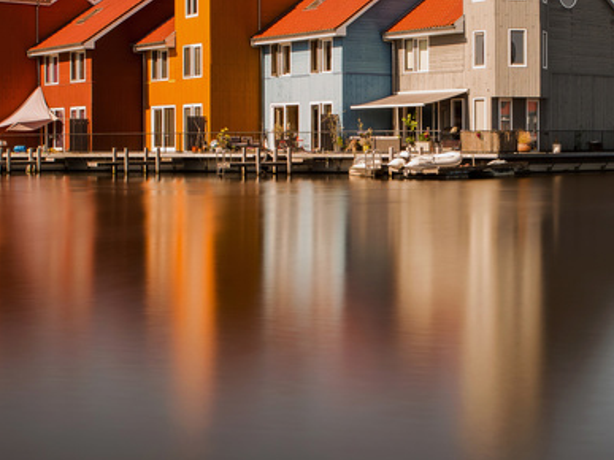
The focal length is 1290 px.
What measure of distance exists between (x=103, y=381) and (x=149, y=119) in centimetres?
5748

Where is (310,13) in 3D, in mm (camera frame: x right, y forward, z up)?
(172, 60971, 10219)

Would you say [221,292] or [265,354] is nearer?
[265,354]

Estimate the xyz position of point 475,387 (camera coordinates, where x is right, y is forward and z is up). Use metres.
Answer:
(1.23, 9.38, -1.16)

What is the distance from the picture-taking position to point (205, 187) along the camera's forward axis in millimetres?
44562

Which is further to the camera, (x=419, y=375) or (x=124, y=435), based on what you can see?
(x=419, y=375)

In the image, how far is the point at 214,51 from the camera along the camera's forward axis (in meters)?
60.6

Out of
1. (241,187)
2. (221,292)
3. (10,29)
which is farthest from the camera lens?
(10,29)

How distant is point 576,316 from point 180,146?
169 ft

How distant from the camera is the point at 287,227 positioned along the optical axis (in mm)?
25540

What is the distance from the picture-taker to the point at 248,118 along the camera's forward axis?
6194 cm

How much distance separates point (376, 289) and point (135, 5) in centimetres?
5285

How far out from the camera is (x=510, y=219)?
27.1 m

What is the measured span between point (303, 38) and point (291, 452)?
5230 centimetres

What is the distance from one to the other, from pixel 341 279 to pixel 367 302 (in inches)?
86.9

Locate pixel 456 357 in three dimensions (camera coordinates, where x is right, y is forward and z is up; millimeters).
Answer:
(1241, 10670, -1062)

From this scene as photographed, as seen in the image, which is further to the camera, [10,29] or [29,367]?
[10,29]

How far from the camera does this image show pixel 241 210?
31525 mm

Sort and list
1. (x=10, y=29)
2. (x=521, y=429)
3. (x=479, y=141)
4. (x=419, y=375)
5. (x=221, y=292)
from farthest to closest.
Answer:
1. (x=10, y=29)
2. (x=479, y=141)
3. (x=221, y=292)
4. (x=419, y=375)
5. (x=521, y=429)

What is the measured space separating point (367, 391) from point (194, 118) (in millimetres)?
52834

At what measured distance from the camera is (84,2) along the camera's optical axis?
7428 centimetres

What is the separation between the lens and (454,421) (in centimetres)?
832

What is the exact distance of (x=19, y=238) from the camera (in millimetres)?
24091
